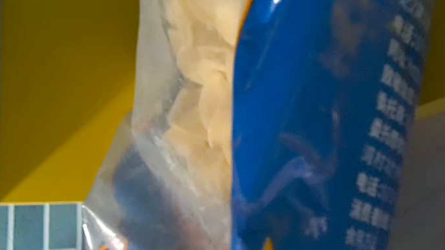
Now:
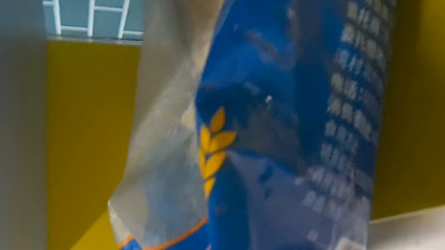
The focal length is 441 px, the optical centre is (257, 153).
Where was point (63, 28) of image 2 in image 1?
out of view
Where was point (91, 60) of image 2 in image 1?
out of view
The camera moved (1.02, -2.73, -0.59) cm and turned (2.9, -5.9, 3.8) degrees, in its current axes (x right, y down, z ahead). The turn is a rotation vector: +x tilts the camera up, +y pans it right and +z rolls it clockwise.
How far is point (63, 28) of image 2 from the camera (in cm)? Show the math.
In image 1: out of view, so can't triangulate
Depth by eye ≈ 61.0 cm
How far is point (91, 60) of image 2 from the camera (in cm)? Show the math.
In image 1: out of view, so can't triangulate
Depth by eye ≈ 41.8 cm
